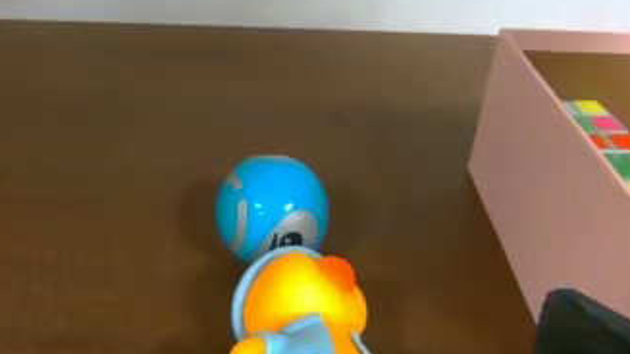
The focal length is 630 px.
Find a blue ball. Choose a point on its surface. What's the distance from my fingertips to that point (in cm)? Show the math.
Where the fingertips would meet: pixel (238, 326), depth: about 9.5 cm
Blue ball: pixel (270, 199), depth: about 31.4 cm
Ahead = object depth - fingertip depth = 31.4 - 9.5 = 21.9 cm
Right of the fingertips: about 1.4 cm
Down from the fingertips: about 1.3 cm
Total distance = sqrt(ahead^2 + right^2 + down^2) = sqrt(21.9^2 + 1.4^2 + 1.3^2) = 22.0 cm
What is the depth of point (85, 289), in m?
0.330
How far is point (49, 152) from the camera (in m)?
0.439
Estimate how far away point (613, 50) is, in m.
0.372
